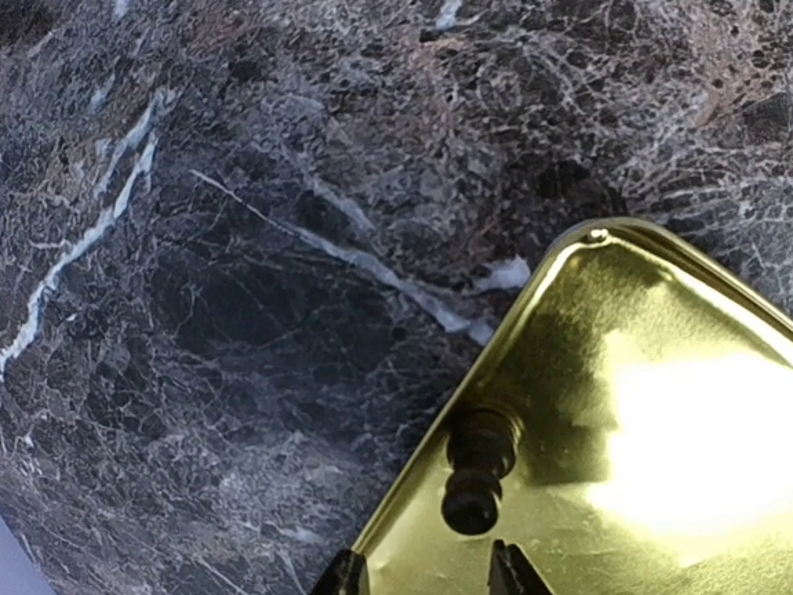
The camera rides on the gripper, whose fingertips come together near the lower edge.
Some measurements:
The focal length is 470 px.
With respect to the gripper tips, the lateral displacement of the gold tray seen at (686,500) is 63 millimeters to the right.
